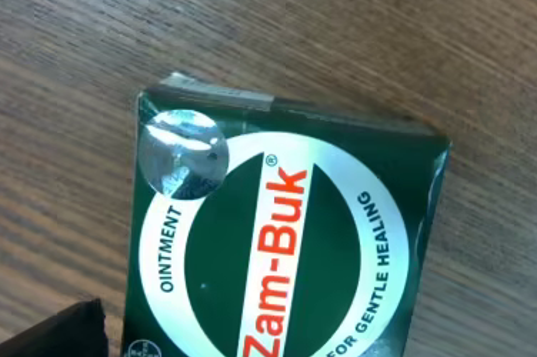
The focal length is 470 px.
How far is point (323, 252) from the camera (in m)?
0.094
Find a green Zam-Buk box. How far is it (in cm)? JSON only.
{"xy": [289, 189], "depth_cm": 9.1}
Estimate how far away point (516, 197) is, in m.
0.122
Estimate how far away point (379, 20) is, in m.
0.110
